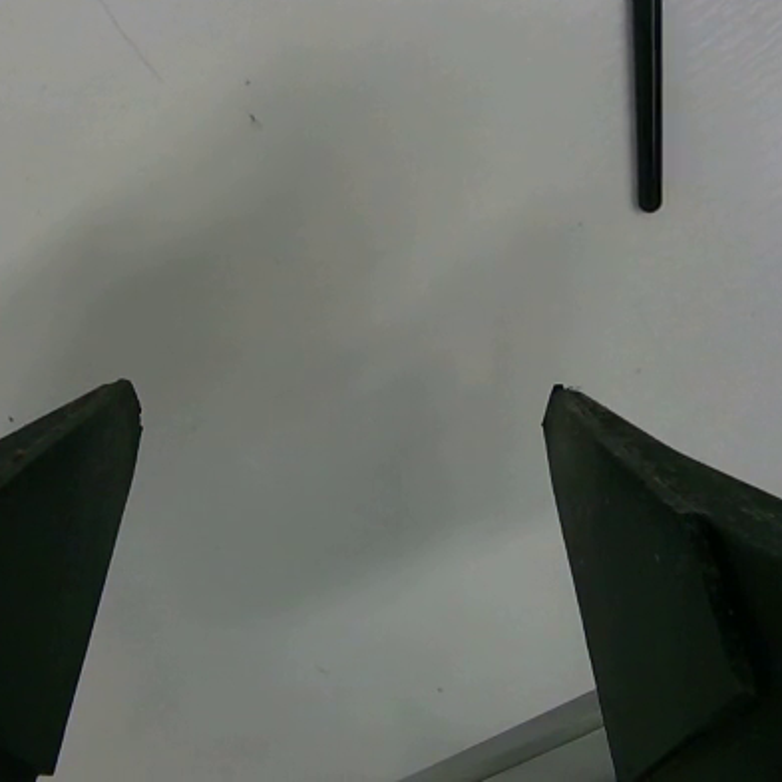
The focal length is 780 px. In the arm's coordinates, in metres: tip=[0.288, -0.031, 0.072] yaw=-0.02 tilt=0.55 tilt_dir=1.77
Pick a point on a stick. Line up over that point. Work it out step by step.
Stick: pixel (643, 16)
Spot straight below the gripper: (381, 293)
Error right in the picture ≈ 0.062 m
Error up in the picture ≈ 0.071 m
Picture right, in the arm's axes = (cos(yaw), sin(yaw)) = (cos(-0.02), sin(-0.02)) = (1.000, -0.020)
Picture up, in the arm's axes = (-sin(yaw), cos(yaw)) = (0.020, 1.000)
Move = error right · picture right + error up · picture up = 0.062 · (1.000, -0.020) + 0.071 · (0.020, 1.000) = (0.063, 0.070) m
Target = tip + move = (0.288, -0.031) + (0.063, 0.070) = (0.351, 0.039) m
Length of the move = √(0.063² + 0.070²) = 0.094 m
Lined up already (within 0.02 m)? 0.094 ≥ 0.02, so no
